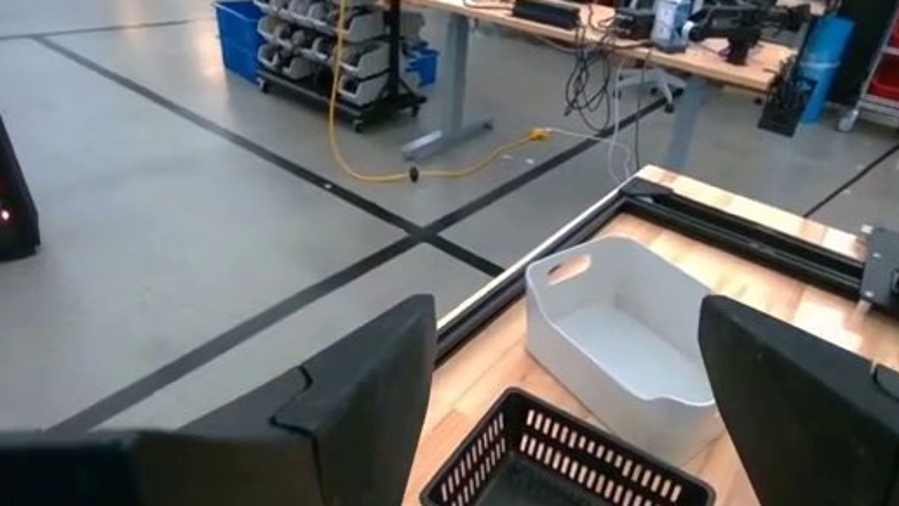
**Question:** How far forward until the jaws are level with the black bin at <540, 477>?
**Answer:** 22.7 centimetres

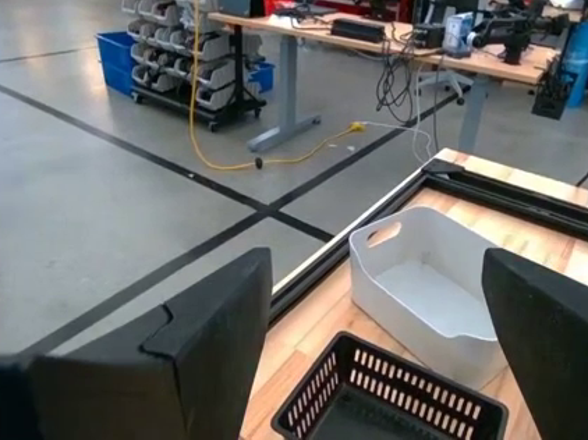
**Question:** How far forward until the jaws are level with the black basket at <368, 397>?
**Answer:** 22.7 centimetres

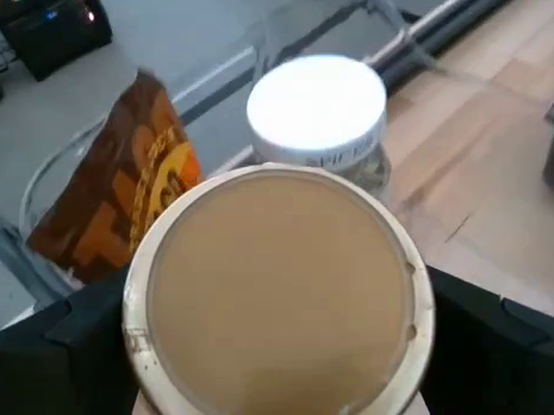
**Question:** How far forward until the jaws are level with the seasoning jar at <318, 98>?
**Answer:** 3.2 centimetres

